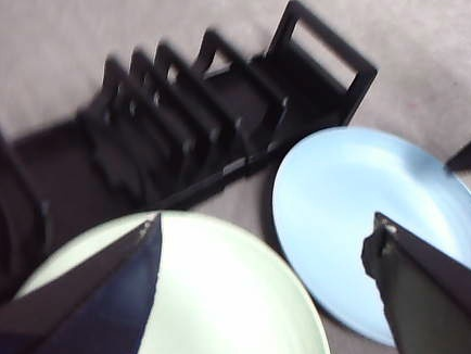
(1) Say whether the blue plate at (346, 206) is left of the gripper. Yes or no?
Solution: No
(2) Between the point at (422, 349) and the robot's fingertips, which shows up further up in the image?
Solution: The robot's fingertips
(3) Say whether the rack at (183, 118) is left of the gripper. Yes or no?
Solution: Yes
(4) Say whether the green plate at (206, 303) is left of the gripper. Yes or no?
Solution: Yes
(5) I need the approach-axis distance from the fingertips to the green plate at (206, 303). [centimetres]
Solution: 16.6 cm
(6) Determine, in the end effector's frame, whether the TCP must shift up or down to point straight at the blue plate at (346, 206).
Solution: Down
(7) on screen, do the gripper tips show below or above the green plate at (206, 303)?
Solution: Above
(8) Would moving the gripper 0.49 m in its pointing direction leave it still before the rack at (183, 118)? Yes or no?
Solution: No
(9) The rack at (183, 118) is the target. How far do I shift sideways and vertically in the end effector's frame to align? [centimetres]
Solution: 6.3 cm left, 4.9 cm down
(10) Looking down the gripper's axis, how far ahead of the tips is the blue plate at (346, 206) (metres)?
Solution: 0.270 m
